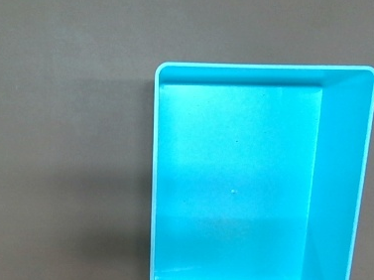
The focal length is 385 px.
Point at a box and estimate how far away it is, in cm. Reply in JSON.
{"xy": [254, 197], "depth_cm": 54.3}
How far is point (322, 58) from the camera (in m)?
0.504
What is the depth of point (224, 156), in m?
0.531
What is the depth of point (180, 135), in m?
0.525
